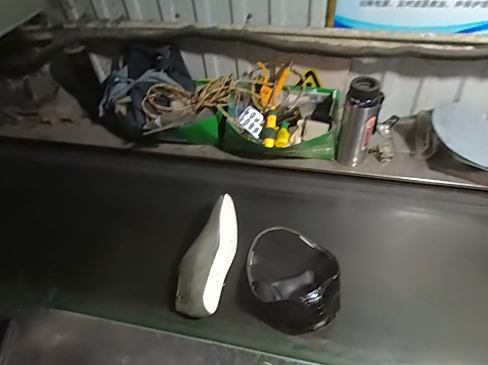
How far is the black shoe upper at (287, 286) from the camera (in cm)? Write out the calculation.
Edge pixels: (293, 229), (293, 334)
True size ≈ 20.4 cm
Apparent size = 334 - 229 = 105 px
Focal length ≈ 330 px
Distance = focal length · true size / apparent size = 330 · 20.4 / 105 = 64.1 cm
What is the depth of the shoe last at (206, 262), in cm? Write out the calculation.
Edge pixels: (228, 194), (187, 315)
True size ≈ 26.4 cm
Apparent size = √((228 - 187)² + (315 - 194)²) = 128 px
Distance = focal length · true size / apparent size = 330 · 26.4 / 128 = 68.1 cm
